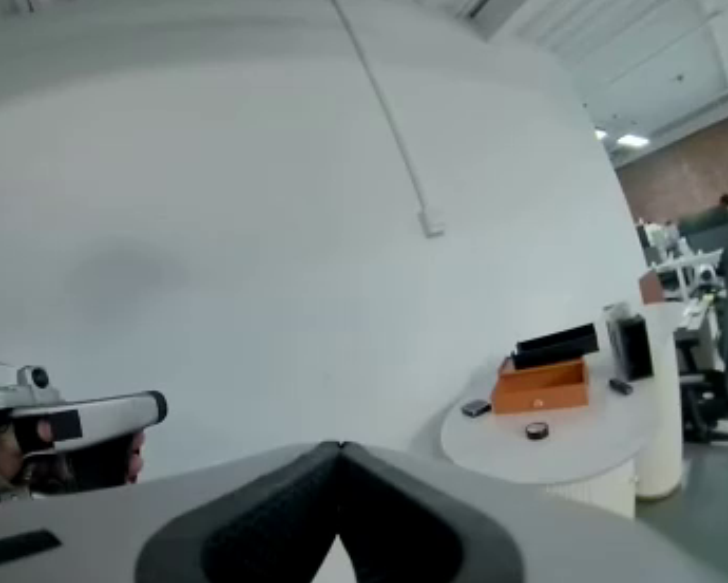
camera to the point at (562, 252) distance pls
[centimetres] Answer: 143.6 centimetres.
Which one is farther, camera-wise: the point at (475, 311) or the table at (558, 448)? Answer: The point at (475, 311).
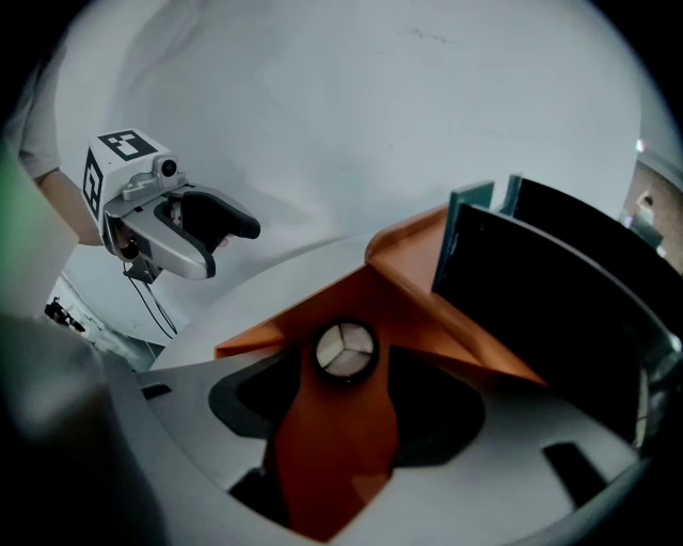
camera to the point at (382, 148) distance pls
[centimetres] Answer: 21.2 centimetres.
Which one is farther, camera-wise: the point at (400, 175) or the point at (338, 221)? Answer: The point at (338, 221).
